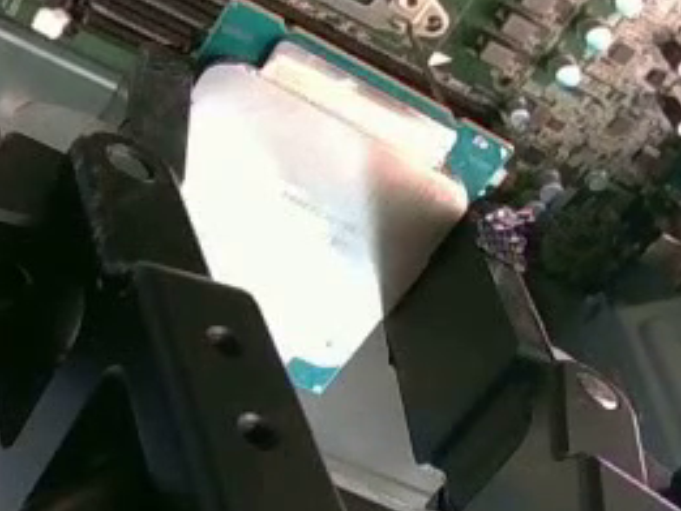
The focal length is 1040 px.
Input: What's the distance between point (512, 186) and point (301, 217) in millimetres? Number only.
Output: 228
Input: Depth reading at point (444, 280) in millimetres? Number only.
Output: 150
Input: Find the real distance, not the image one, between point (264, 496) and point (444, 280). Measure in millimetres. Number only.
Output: 80
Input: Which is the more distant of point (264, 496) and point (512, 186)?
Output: point (512, 186)
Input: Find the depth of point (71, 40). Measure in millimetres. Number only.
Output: 321
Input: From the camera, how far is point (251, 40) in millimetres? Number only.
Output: 158
